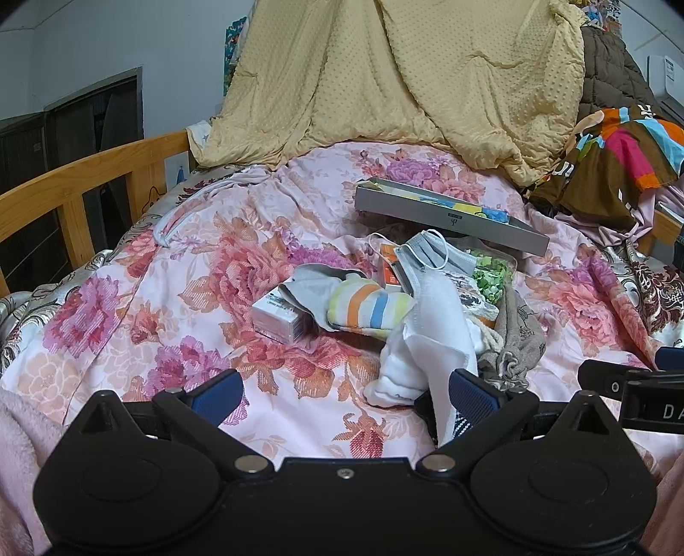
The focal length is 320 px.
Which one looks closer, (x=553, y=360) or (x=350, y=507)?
(x=350, y=507)

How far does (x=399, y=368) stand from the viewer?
0.799 ft

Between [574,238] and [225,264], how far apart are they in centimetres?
65.7

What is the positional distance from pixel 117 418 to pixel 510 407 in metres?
0.114

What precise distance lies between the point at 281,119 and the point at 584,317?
923 mm

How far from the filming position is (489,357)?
242 millimetres

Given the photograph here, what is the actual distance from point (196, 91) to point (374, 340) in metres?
1.397

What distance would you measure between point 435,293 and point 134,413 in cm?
19.7

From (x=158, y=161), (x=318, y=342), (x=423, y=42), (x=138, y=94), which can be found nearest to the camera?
(x=318, y=342)

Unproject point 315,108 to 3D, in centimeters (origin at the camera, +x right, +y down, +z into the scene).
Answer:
(-8.8, -53.5, 80.9)

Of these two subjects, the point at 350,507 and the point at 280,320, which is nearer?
the point at 350,507

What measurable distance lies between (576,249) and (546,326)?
28.9 cm

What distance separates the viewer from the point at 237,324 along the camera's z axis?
1.069 feet

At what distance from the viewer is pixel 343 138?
0.789 meters

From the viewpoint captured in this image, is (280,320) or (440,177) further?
(440,177)

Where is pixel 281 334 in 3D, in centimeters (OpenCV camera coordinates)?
(-6.8, 4.2, 33.2)

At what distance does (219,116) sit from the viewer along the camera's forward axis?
2.647 ft

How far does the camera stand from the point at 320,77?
0.810 metres

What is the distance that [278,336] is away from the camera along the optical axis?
0.336 metres

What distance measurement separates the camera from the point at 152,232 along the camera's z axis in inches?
13.31

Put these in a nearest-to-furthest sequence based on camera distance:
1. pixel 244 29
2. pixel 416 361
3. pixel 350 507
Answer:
pixel 350 507, pixel 416 361, pixel 244 29

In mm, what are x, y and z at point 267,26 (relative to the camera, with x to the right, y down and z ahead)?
(-296, -1015, 864)

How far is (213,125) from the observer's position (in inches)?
28.50
